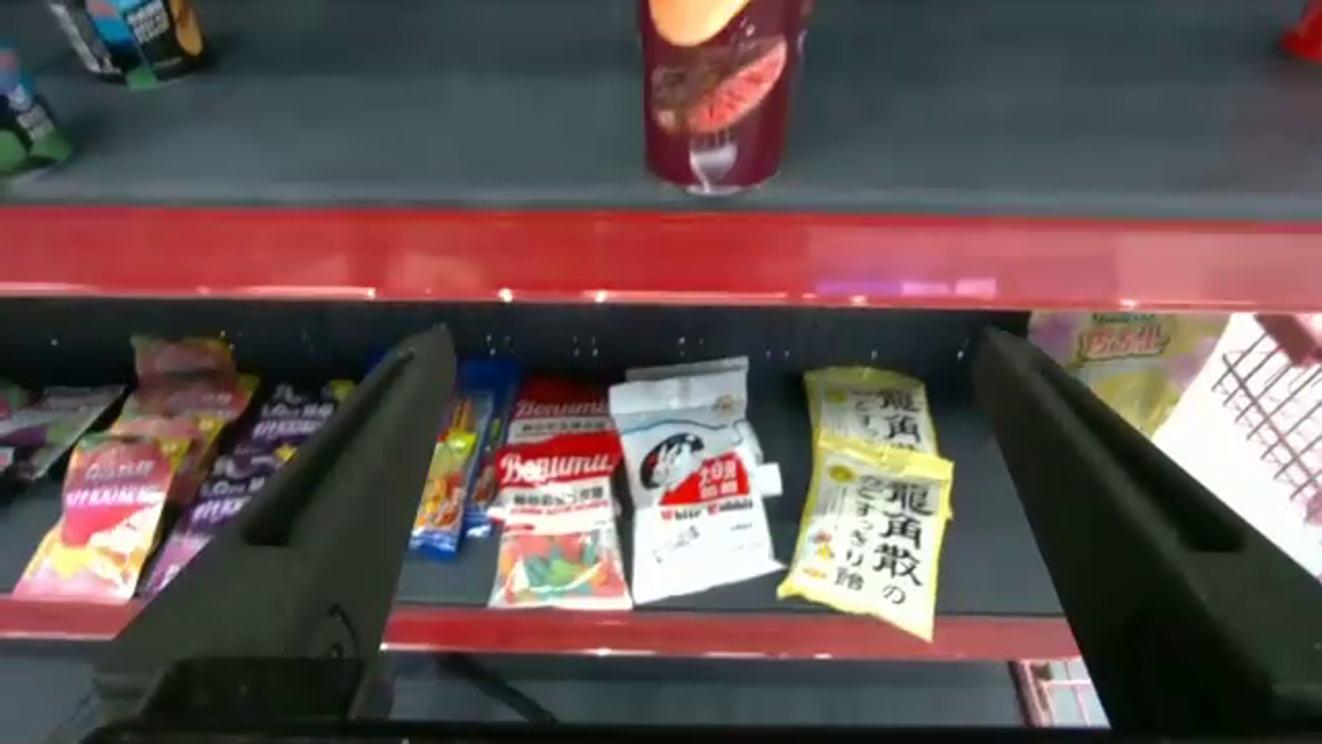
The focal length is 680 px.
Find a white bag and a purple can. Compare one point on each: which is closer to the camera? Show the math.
White bag: at (693, 497), depth ≈ 64.0 cm
Purple can: at (719, 83), depth ≈ 26.8 cm
Comparison: 26.8 < 64.0
Closer to the camera: purple can
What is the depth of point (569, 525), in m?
0.63
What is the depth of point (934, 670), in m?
0.94
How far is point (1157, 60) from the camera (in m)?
0.43
